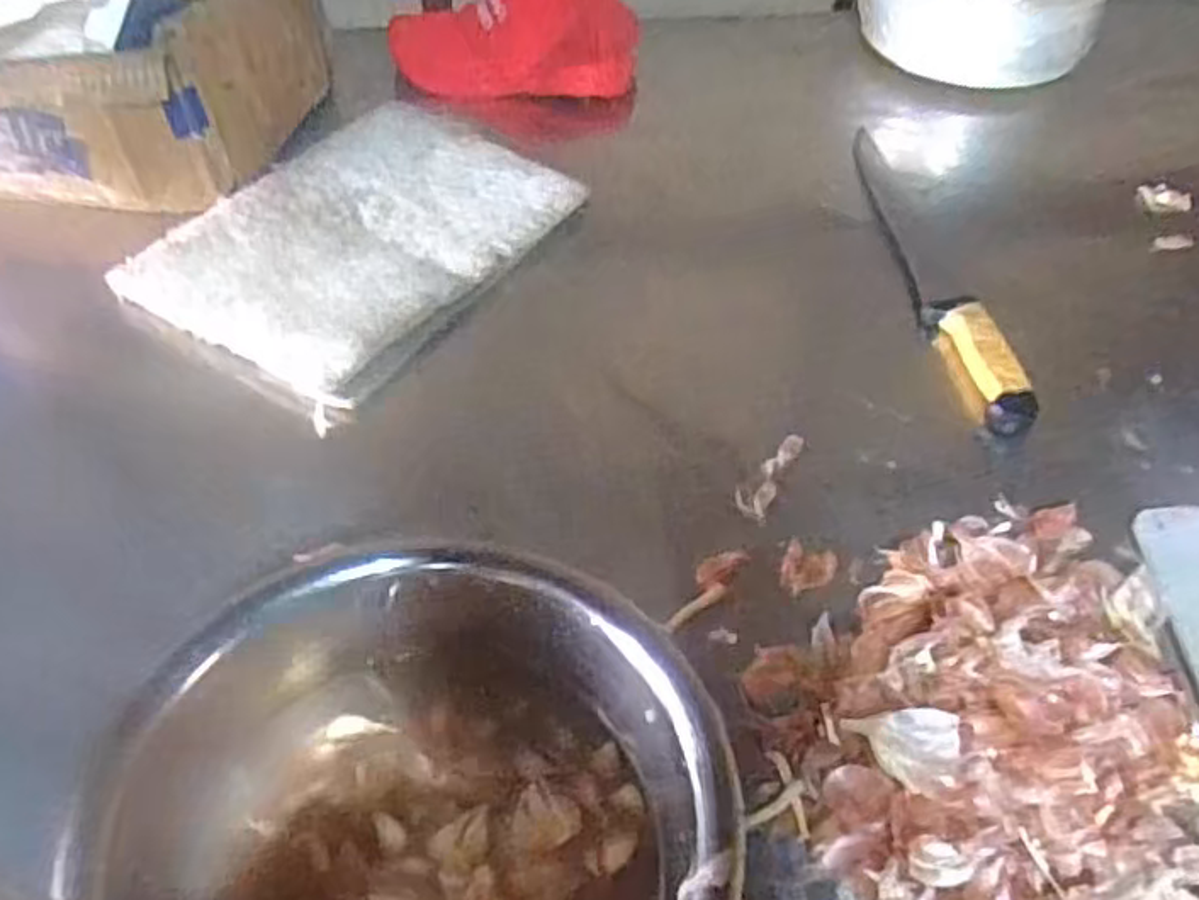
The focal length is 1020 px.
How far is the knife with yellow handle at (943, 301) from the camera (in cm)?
89.6
